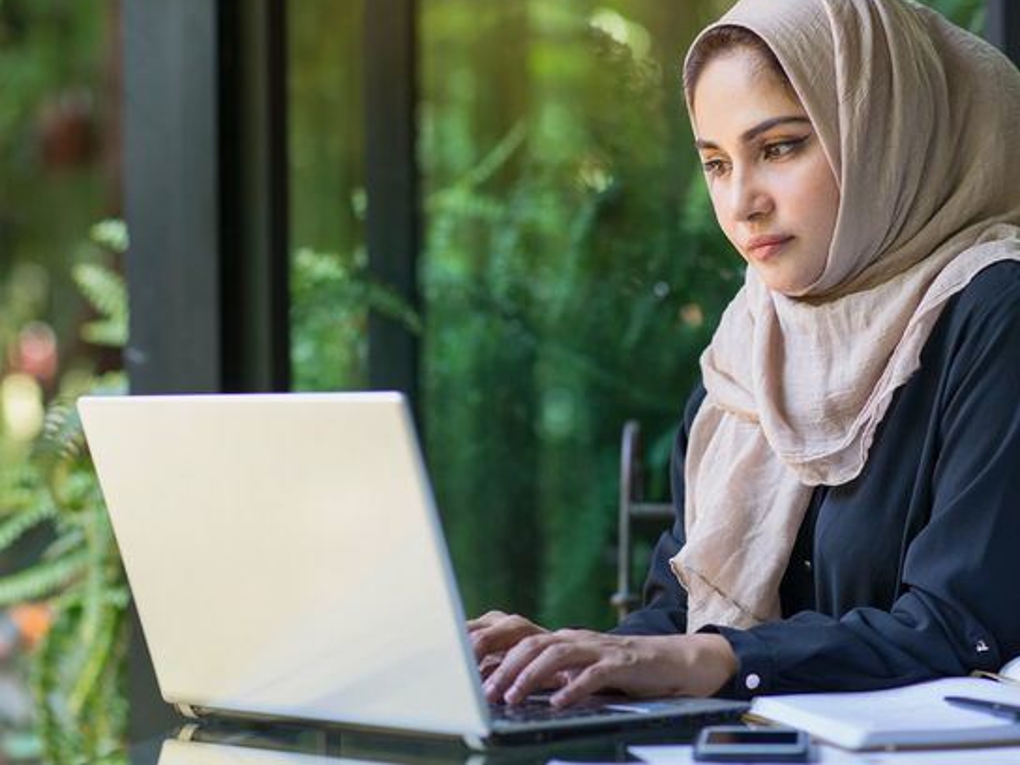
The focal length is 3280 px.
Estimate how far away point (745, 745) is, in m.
1.851
